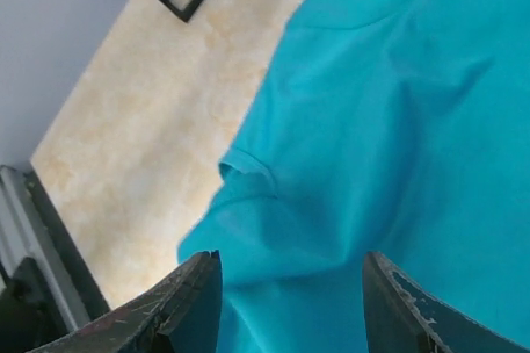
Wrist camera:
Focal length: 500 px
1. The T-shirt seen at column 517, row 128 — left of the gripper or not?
Nope
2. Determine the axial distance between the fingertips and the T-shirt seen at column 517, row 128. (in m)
Looks like 0.124 m.
